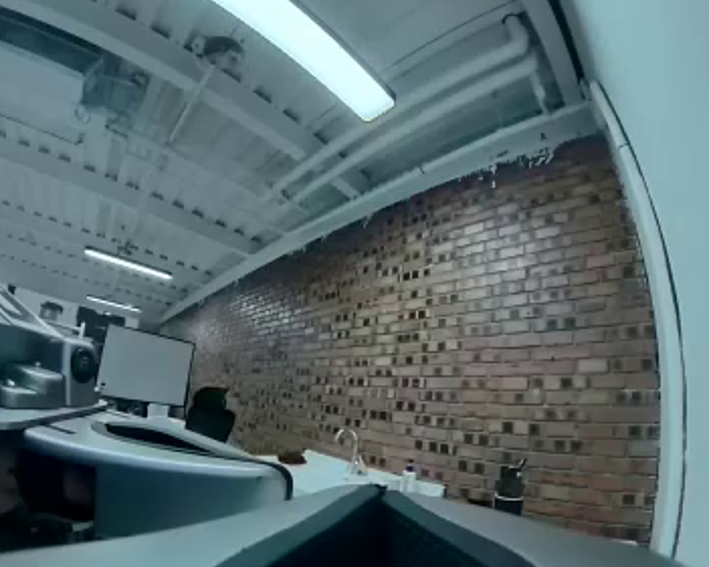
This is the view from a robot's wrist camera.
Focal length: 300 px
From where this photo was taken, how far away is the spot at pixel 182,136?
It's about 213.6 centimetres away.
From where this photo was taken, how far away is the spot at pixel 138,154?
It's about 231.5 centimetres away.
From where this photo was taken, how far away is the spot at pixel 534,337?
It's about 107.0 centimetres away.
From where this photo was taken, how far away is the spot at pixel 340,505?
It's about 8.4 centimetres away.
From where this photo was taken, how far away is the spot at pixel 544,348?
It's about 102.7 centimetres away.
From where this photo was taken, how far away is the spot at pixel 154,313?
It's about 571.8 centimetres away.
